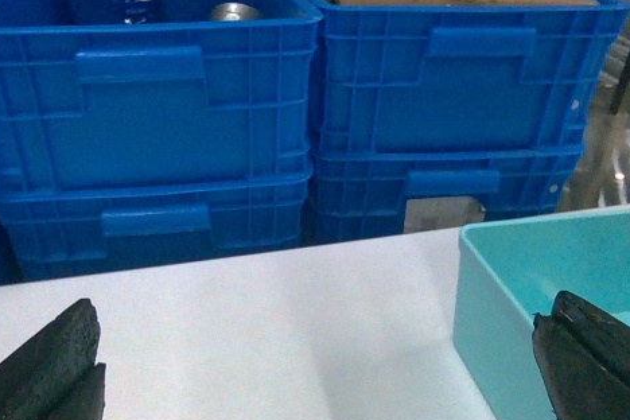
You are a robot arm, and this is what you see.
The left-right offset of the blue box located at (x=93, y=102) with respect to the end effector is 6.6 inches left.
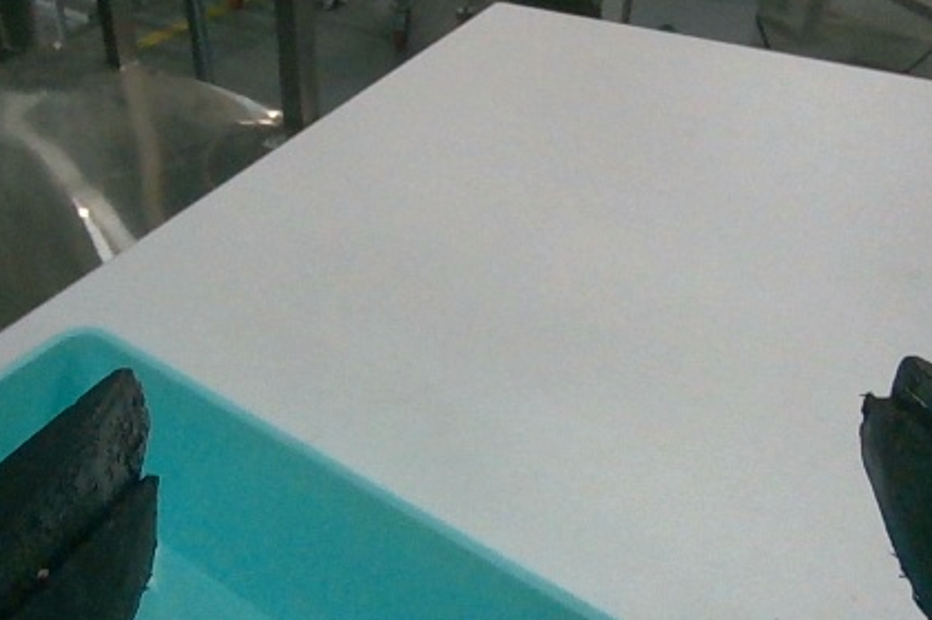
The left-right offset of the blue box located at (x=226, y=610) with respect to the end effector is 3.5 inches left.
